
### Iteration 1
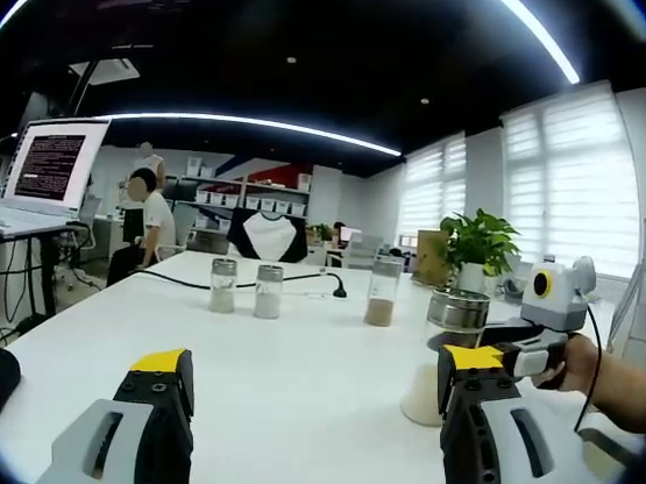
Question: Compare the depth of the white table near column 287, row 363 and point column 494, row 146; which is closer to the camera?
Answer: The white table near column 287, row 363


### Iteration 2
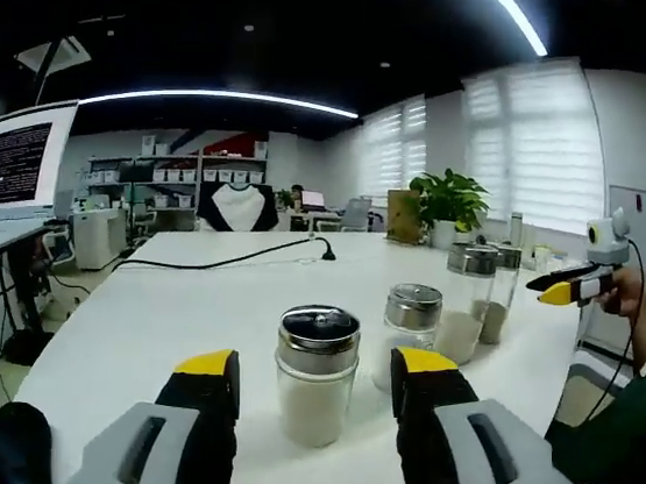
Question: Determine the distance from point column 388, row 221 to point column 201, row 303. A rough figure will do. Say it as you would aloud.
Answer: One hundred two centimetres

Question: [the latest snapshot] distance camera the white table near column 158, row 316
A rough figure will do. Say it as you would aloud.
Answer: Twenty-five centimetres

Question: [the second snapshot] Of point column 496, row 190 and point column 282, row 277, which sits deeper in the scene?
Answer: Point column 496, row 190

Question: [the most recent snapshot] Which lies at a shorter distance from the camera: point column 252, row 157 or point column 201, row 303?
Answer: Point column 201, row 303

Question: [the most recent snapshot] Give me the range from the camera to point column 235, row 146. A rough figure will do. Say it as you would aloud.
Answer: Four hundred sixty-eight centimetres

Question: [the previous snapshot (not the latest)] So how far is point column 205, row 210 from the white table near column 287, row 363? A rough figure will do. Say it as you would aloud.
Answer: Five hundred sixteen centimetres

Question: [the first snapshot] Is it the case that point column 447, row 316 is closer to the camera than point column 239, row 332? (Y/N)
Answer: Y

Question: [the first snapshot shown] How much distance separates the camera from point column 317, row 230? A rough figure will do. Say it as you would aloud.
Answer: Three hundred forty centimetres

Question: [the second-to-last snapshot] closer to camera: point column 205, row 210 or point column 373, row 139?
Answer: Point column 373, row 139

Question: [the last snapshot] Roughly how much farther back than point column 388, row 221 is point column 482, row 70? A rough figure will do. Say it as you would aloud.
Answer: Seventy centimetres

